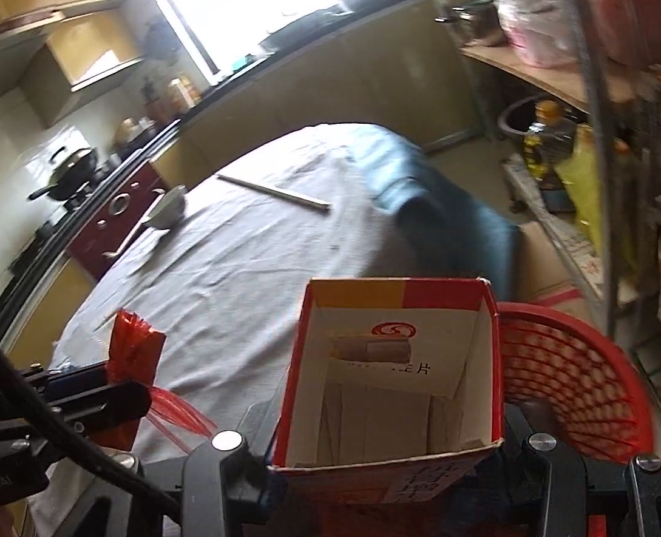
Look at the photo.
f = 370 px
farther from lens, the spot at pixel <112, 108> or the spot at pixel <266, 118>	The spot at pixel <112, 108>
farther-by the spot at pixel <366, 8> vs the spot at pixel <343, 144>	73 cm
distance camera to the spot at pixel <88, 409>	13 cm
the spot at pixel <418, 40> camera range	131 cm
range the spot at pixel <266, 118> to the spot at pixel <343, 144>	119 cm
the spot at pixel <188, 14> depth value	179 cm
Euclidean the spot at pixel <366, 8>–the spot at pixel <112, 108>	164 cm
